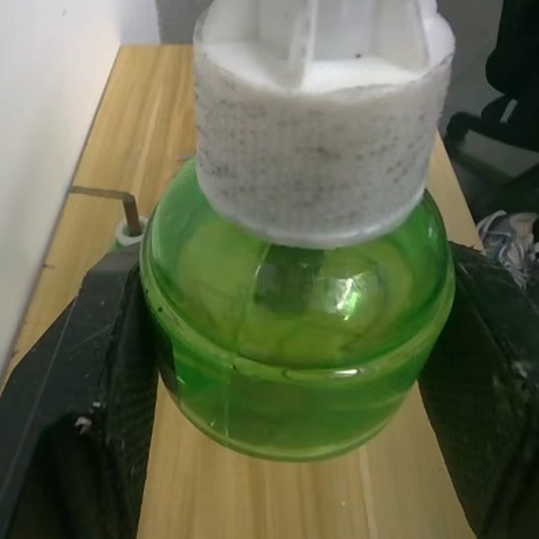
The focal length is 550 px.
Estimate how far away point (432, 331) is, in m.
0.07
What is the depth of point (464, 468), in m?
0.07
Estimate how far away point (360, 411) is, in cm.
6.9
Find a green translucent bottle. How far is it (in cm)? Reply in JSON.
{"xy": [293, 350], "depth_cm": 6.2}
